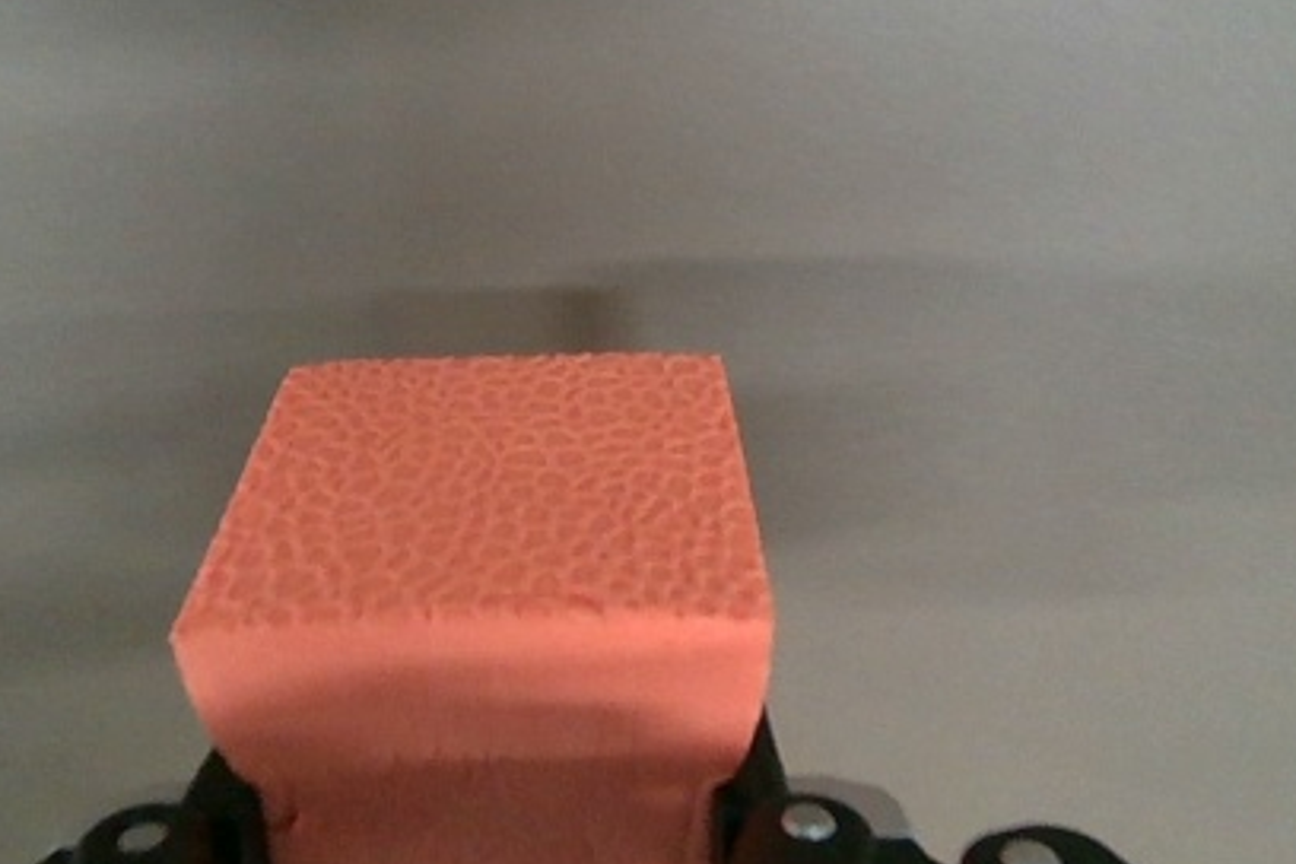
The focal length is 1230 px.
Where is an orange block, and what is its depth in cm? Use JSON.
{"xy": [471, 630], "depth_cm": 12.2}
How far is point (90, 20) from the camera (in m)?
0.194
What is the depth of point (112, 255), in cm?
20.7
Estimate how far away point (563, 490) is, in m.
0.141
